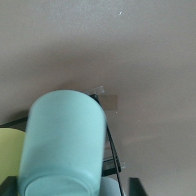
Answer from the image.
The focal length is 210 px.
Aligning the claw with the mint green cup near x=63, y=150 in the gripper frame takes 1 cm to the left and 3 cm up.
